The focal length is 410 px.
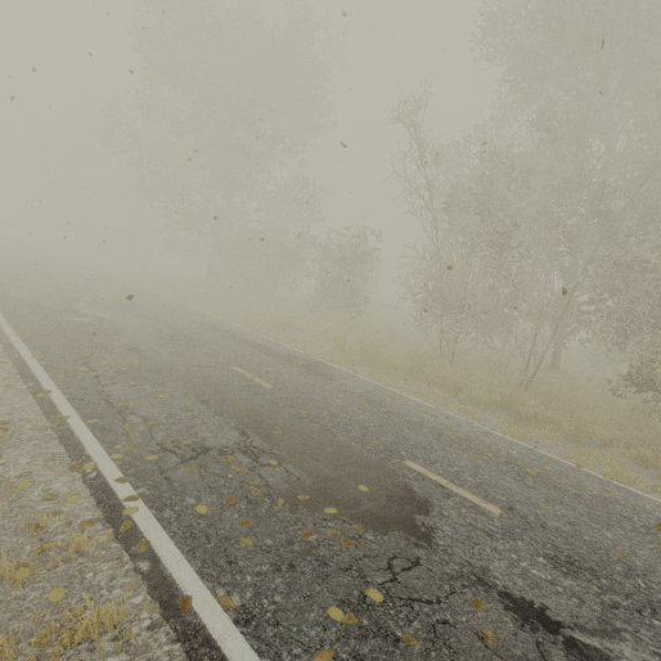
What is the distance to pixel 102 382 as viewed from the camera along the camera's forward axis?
24.7ft

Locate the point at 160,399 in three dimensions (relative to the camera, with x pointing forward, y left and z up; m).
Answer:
(7.20, 2.90, -1.16)

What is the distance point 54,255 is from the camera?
1194 inches

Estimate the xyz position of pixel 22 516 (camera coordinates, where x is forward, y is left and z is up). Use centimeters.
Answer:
(424, 302, -181)

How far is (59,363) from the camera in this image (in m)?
8.19

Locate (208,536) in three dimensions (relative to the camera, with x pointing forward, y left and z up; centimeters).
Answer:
(414, 117, -199)

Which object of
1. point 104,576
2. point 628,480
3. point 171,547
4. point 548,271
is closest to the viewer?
point 104,576

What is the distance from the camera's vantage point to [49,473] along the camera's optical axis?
4932 millimetres

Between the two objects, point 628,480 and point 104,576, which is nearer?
point 104,576

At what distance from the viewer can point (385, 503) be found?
202 inches

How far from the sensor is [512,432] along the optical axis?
30.3 ft

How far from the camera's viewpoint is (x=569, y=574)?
4390mm

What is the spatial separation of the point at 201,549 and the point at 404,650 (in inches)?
76.7

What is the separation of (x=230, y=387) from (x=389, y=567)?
5095 mm

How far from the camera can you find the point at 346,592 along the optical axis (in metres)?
3.70

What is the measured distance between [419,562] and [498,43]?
19.7m

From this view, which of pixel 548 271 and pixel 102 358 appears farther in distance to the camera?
pixel 548 271

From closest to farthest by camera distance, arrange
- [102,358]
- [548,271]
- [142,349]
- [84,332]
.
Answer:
[102,358]
[142,349]
[84,332]
[548,271]

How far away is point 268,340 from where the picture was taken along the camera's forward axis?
14375 millimetres

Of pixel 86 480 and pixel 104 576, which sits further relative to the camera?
pixel 86 480

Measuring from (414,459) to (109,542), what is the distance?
4206 mm

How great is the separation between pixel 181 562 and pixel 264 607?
871 mm

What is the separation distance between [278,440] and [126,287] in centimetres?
1725
